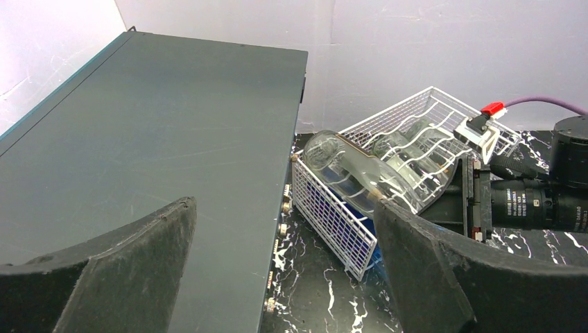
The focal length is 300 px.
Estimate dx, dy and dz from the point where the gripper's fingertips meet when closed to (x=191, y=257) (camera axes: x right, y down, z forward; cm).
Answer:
(-7.1, 4.8, 7.5)

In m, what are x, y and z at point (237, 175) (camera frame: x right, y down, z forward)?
(-0.048, 0.006, 0.279)

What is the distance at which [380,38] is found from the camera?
609mm

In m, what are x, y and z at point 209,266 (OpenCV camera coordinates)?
(-0.059, 0.071, 0.221)

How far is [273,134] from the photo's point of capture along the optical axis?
0.321m

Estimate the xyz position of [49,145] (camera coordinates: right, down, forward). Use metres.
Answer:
(-0.234, -0.024, 0.289)

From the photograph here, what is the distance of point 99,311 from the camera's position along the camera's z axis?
0.074 metres

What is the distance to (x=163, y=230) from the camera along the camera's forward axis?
0.367 feet

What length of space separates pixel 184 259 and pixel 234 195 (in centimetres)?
13.2

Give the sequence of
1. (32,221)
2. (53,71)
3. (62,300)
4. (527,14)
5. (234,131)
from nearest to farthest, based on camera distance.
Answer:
(62,300), (32,221), (234,131), (53,71), (527,14)

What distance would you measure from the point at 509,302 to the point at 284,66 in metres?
0.394

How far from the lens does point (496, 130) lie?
34.6 cm

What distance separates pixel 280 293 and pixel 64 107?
404 millimetres

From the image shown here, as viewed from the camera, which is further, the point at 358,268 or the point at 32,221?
the point at 358,268

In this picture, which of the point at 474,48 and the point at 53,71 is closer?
the point at 53,71

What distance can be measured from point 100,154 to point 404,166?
1.538 feet

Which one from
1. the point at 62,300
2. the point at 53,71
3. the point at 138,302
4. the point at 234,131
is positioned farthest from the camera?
the point at 53,71

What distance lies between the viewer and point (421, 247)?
9.9 centimetres

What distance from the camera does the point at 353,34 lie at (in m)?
0.603

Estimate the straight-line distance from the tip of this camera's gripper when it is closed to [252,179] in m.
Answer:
0.133

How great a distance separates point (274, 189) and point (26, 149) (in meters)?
0.241

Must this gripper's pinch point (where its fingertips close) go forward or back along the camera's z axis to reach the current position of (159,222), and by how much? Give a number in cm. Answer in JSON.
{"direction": "back", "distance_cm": 4.1}

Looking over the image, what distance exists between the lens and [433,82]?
2.218 feet

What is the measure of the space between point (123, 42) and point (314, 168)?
13.58 inches

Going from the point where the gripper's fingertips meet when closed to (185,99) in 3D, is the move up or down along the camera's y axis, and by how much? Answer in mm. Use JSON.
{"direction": "up", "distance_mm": 100}

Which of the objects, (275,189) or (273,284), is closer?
(275,189)

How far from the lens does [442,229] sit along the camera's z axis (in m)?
0.103
